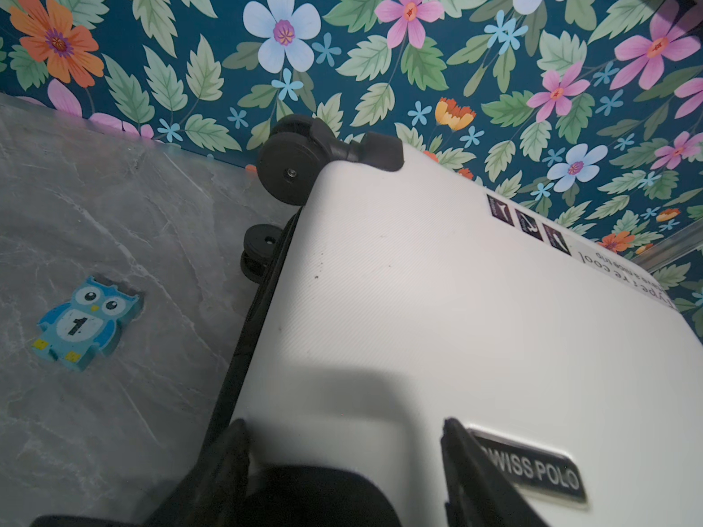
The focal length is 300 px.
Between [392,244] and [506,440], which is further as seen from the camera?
[392,244]

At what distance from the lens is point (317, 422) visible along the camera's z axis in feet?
0.302

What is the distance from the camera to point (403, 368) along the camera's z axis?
113 millimetres

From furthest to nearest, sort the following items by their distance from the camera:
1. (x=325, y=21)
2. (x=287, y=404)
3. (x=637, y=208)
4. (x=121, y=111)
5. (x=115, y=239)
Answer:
(x=637, y=208) > (x=121, y=111) > (x=325, y=21) > (x=115, y=239) > (x=287, y=404)

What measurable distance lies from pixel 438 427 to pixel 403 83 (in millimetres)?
412

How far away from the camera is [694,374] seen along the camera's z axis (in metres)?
0.207

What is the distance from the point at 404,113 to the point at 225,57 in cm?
24.3

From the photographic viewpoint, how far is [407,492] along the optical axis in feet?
0.296

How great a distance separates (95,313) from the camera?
0.839ft

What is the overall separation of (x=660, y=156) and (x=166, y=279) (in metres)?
0.739

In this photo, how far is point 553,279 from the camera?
0.641 ft

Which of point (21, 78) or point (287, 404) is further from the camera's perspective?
point (21, 78)

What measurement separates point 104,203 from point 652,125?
29.42 inches

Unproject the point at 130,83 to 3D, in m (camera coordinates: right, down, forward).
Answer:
(-0.287, -0.219, 0.395)

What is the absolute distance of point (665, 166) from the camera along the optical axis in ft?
1.653

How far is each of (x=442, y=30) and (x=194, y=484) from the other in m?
0.455

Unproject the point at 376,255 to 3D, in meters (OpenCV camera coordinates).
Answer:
(0.012, -0.003, 0.143)

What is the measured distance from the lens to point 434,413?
0.108m

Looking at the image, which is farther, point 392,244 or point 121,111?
point 121,111

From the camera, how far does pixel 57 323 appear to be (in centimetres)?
24.3

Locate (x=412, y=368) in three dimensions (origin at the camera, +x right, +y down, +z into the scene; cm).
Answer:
(2.3, 3.8, 11.5)

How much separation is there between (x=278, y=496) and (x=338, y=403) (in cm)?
2.8

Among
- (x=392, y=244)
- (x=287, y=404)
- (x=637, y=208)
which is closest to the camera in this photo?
(x=287, y=404)
